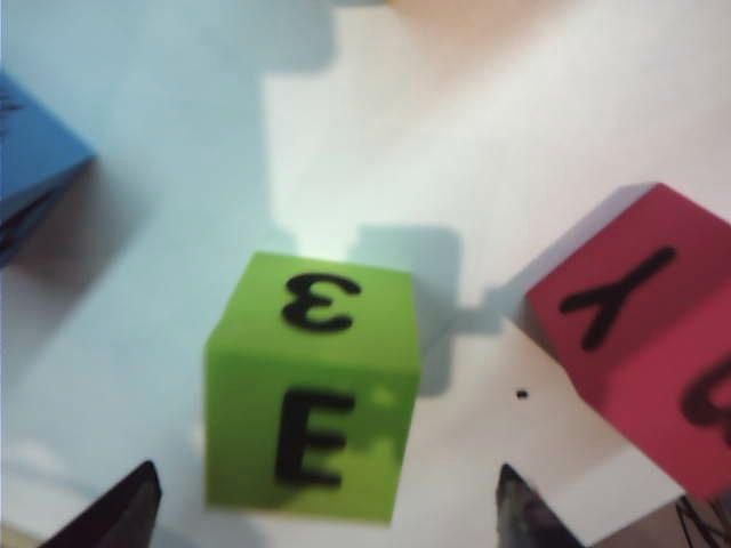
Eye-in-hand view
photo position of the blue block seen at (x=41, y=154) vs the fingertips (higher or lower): higher
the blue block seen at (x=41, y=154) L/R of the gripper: left
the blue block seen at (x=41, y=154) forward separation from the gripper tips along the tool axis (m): 0.063
